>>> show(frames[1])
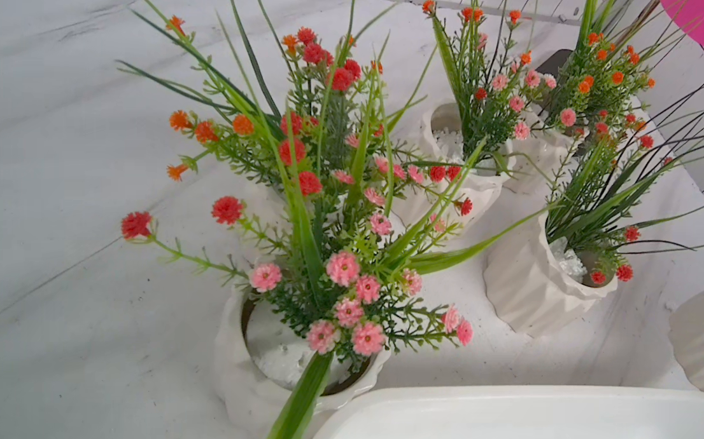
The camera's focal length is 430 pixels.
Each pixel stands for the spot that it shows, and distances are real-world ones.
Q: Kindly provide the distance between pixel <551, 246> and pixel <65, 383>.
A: about 32.9 cm
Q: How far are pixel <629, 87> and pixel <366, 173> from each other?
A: about 30.0 cm
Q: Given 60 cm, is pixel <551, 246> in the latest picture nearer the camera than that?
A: yes
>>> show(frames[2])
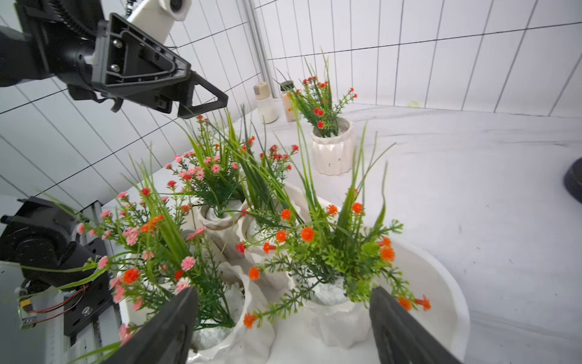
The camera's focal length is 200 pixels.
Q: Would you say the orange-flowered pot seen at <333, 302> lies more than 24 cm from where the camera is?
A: no
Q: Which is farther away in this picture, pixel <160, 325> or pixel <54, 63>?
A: pixel <54, 63>
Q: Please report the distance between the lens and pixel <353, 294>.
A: about 13.5 cm
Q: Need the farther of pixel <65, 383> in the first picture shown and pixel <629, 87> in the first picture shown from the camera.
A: pixel <629, 87> in the first picture shown
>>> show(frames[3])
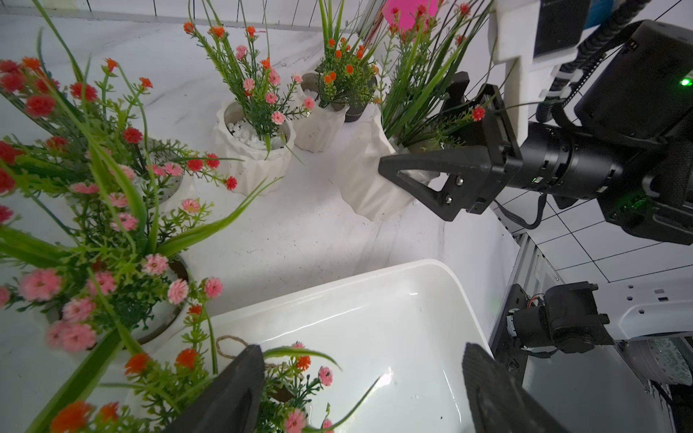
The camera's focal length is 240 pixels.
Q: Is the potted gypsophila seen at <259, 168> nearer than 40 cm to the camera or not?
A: yes
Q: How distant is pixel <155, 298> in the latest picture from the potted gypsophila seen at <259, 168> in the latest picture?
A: about 18.2 cm
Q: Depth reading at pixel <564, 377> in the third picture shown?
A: about 48.3 cm
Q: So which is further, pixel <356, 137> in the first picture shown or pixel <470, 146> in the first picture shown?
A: pixel <470, 146> in the first picture shown
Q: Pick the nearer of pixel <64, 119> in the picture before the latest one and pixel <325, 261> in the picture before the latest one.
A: pixel <325, 261> in the picture before the latest one
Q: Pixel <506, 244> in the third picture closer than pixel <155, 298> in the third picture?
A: no
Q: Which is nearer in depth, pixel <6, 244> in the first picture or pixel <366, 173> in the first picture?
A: pixel <366, 173> in the first picture
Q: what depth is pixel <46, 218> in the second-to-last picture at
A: about 29.7 cm
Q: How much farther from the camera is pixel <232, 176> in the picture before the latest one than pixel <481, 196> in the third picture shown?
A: 8.5 cm
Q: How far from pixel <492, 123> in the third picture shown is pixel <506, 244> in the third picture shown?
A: about 49.6 cm
